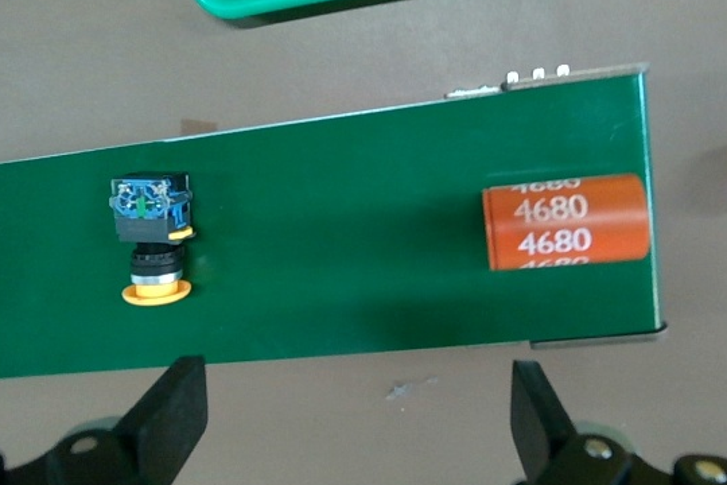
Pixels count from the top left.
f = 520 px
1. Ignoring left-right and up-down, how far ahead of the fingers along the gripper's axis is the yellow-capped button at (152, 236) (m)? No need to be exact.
0.15 m
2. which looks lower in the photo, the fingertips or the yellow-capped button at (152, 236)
the fingertips
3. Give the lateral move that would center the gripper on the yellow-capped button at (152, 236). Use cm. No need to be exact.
13 cm left
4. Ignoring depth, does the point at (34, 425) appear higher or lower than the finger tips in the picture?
lower
